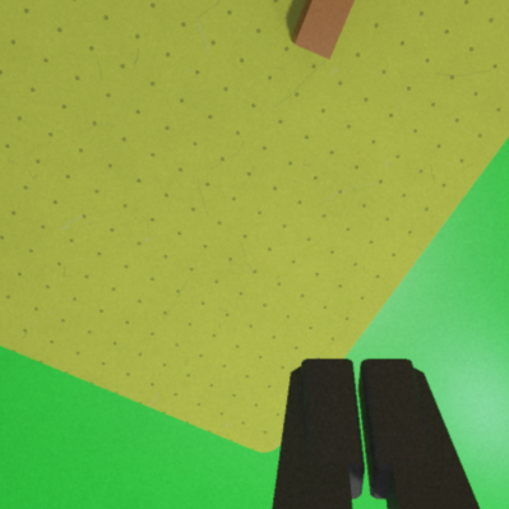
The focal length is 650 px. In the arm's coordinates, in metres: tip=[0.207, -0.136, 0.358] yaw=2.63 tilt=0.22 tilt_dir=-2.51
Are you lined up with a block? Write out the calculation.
Block: at (328, 7)
Where the gripper would land: (252, 61)
Gap right in the image: about 0.039 m
Gap up in the image: about 0.030 m
Image right, in the arm's axes = (cos(yaw), sin(yaw)) = (cos(2.63), sin(2.63)) = (-0.872, 0.490)
Image up, in the arm's axes = (-sin(yaw), cos(yaw)) = (-0.490, -0.872)
Move = gap right * image right + gap up * image up = 0.039 * (-0.872, 0.490) + 0.030 * (-0.490, -0.872) = (-0.049, -0.007) m
New position = tip + move = (0.207, -0.136) + (-0.049, -0.007) = (0.158, -0.143) m
Length of the move = sqrt((-0.049)^2 + (-0.007)^2) = 0.049 m
Lined up (within 0.02 m)? 0.049 >= 0.02, so no
